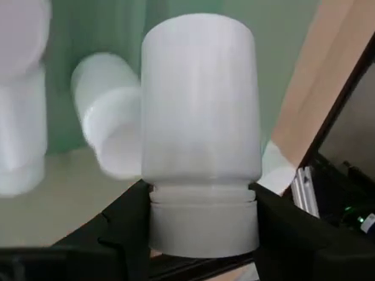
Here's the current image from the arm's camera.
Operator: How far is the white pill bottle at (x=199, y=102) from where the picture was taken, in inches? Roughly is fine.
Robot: It's 3 in away.
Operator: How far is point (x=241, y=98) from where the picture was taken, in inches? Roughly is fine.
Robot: It's 4 in away.
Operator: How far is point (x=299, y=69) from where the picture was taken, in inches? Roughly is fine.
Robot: It's 10 in away.
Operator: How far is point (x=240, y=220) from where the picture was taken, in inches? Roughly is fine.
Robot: It's 3 in away.
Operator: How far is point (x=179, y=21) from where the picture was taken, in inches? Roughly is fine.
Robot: It's 4 in away.
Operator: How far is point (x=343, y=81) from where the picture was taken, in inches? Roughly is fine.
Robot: It's 11 in away.
